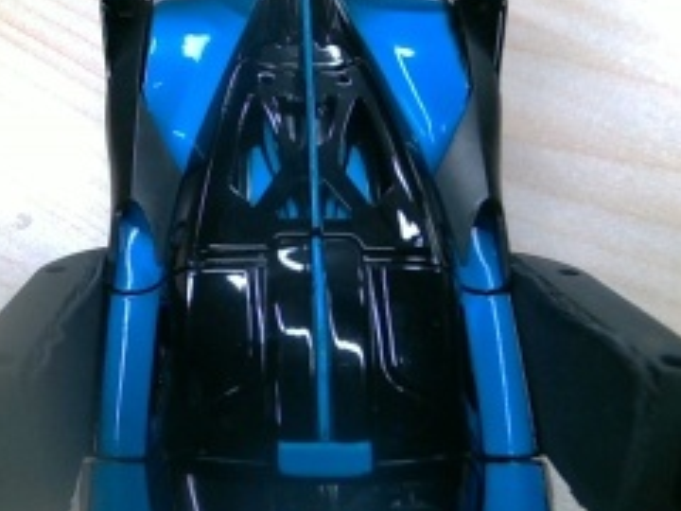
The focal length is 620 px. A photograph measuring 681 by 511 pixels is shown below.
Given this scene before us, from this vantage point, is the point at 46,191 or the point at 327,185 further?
the point at 46,191

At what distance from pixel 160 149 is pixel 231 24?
0.021m

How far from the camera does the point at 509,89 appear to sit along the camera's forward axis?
0.138 m

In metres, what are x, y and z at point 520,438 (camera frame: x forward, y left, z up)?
(0.081, -0.022, -0.023)

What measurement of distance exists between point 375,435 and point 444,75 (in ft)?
0.164

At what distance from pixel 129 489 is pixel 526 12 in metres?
0.130

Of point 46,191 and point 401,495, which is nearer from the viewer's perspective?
point 401,495

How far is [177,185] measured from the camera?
8.2 centimetres

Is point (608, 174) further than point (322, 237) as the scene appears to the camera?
Yes

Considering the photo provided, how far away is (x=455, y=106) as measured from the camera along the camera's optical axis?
8.9 centimetres

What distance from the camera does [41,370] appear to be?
6.3cm

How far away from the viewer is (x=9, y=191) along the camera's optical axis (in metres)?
0.121

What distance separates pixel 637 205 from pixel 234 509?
0.098 m

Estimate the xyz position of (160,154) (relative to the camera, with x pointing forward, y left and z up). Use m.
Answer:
(0.083, 0.025, 0.014)

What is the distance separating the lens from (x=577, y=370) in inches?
3.08

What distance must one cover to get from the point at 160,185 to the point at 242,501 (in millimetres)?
42

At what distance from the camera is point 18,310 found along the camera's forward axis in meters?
0.070

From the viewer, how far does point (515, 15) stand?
145mm

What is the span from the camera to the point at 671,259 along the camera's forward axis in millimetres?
126

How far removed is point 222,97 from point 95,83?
0.063 m

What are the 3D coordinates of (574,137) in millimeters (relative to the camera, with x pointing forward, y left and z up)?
(134, -47, 24)
